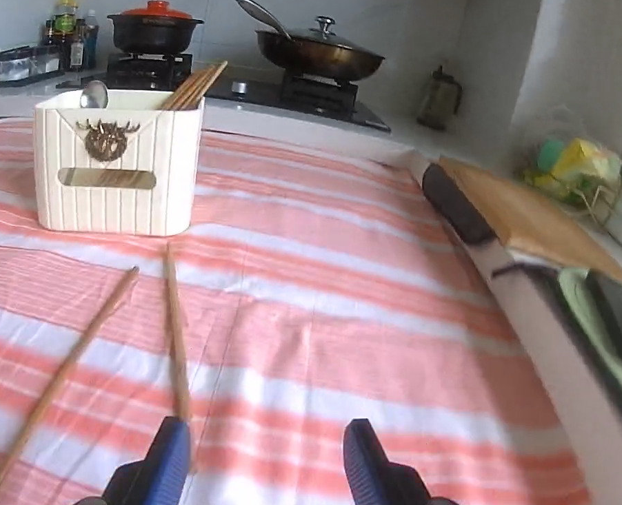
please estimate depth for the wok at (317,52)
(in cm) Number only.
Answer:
88.3
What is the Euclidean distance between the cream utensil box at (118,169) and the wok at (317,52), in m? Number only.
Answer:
0.676
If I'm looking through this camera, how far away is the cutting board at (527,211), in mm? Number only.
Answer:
533
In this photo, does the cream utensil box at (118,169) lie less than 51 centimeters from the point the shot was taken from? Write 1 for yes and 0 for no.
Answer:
1
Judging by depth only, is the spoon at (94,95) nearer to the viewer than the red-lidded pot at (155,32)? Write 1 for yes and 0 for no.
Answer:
1
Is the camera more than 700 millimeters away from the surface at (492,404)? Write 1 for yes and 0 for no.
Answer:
0
